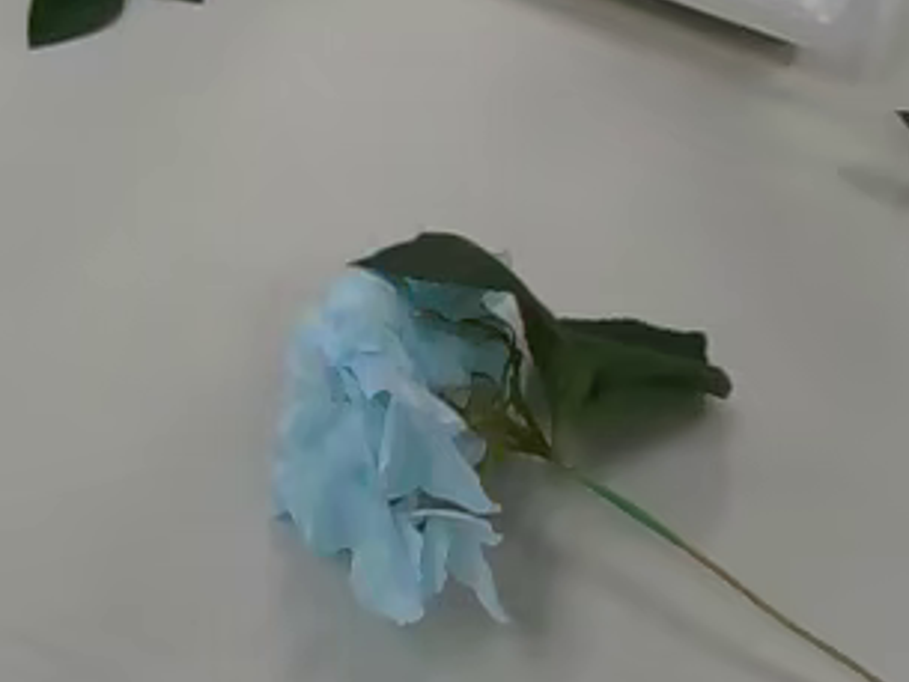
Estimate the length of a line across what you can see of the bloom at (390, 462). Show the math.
True span ≈ 11.1 cm
Endpoints: (389, 617), (393, 287)
Apparent span = √((393 − 389)² + (617 − 287)²) = 330 px
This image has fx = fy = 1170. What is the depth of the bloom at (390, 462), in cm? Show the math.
Depth = focal length × true span ÷ apparent span = 1170 × 11.1 ÷ 330 = 39.4 cm
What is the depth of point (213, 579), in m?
0.408
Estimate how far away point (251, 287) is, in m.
0.507
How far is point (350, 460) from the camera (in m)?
0.388
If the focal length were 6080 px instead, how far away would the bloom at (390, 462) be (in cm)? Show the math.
Depth = focal length × true span ÷ apparent span = 6080 × 11.1 ÷ 330 = 204.5 cm
